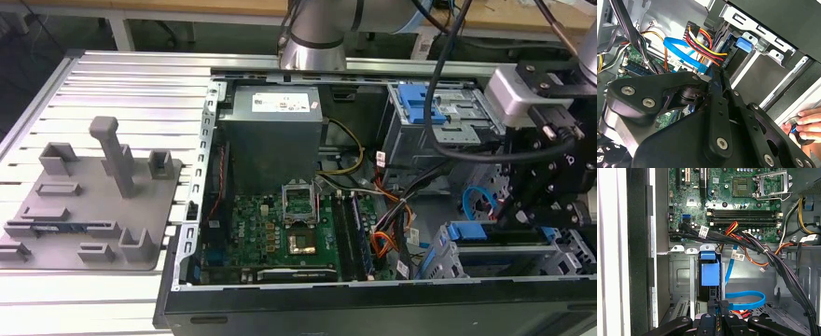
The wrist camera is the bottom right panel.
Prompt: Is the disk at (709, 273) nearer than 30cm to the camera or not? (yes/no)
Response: Yes

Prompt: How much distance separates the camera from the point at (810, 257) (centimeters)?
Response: 22.2

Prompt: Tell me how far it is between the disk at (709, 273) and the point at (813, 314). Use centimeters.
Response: 15.9

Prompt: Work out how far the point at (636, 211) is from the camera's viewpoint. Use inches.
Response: 5.5

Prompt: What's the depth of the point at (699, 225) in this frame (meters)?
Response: 0.299

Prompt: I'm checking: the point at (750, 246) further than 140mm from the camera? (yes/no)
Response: Yes

